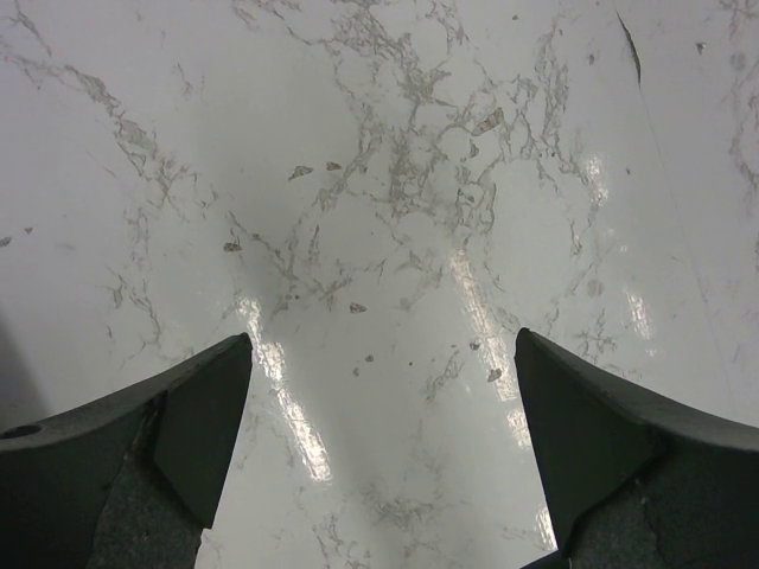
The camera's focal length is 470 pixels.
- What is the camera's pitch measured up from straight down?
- 9 deg
